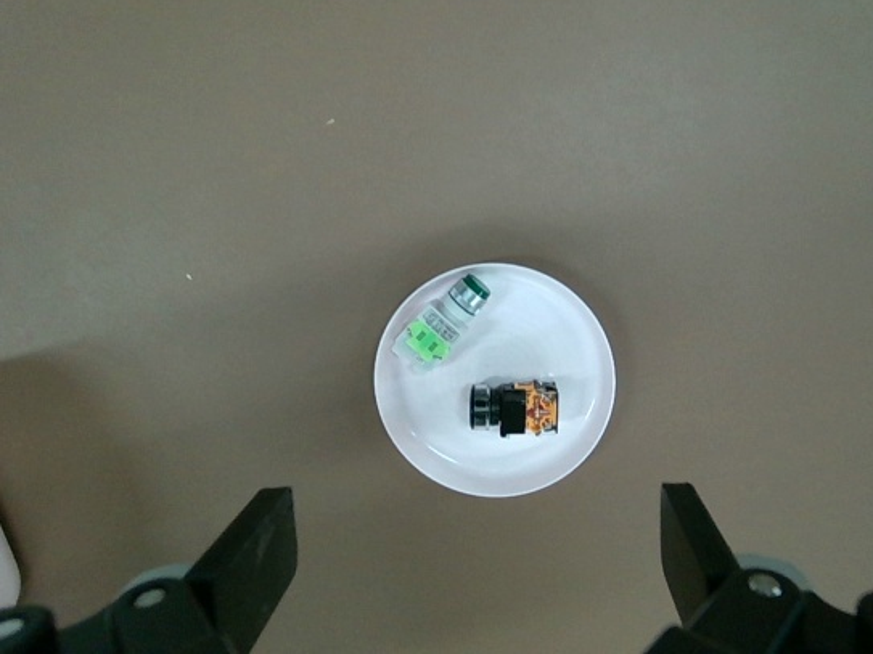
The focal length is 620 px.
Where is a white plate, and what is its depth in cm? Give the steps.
Pixel: (534, 331)
Endpoints: (375, 380), (614, 380)
Apparent size = 614 - 375 = 239 px
Actual size ≈ 18.5 cm
Distance = focal length × actual size / apparent size = 620 × 18.5 / 239 = 48.0 cm
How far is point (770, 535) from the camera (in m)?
0.503
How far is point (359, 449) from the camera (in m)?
0.503
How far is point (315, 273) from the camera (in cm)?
48.6
